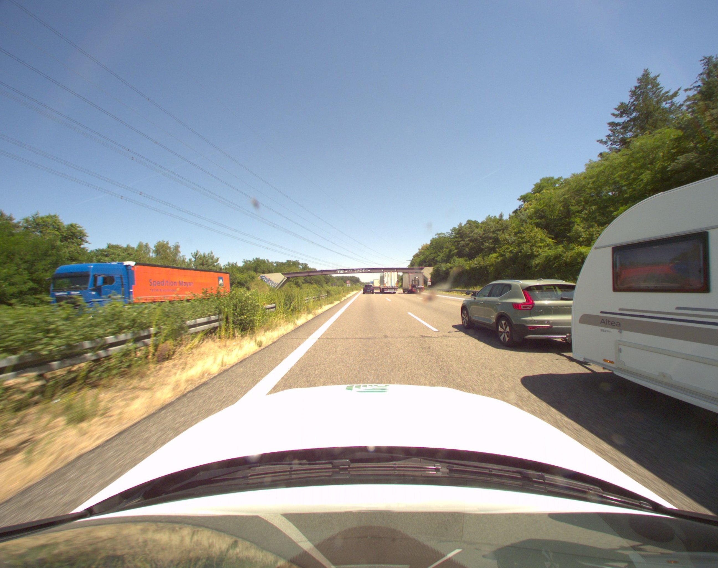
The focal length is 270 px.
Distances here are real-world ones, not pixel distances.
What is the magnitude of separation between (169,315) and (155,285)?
1925 cm

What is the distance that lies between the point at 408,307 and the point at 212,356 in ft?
44.6

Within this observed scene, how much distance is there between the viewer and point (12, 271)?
20503mm

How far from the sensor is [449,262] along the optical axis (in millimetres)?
65354

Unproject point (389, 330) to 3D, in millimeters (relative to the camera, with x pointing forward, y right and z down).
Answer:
(9049, 860, 1598)

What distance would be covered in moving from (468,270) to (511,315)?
45.3 metres

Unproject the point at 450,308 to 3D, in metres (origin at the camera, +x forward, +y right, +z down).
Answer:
(16.83, 5.41, 1.60)

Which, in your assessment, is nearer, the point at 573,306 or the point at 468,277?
the point at 573,306

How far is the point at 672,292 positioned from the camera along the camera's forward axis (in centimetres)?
278

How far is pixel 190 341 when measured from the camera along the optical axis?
6523 mm

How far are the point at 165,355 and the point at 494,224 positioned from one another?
4583 centimetres

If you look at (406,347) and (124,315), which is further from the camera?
(406,347)

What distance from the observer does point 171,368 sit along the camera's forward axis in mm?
4942

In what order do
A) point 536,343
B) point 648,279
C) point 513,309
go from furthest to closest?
point 513,309 > point 536,343 > point 648,279

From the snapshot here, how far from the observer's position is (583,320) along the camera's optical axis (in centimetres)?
482

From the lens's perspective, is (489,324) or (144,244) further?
(144,244)

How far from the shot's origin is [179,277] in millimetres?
23542

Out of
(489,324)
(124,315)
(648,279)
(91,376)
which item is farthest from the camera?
(489,324)

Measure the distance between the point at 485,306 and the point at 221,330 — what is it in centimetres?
743

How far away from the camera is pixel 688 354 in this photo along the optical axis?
105 inches

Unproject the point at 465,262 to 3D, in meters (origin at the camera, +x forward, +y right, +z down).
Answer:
(48.34, 18.28, -3.57)

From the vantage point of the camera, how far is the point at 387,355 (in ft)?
19.1

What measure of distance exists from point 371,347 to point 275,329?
4.24 m
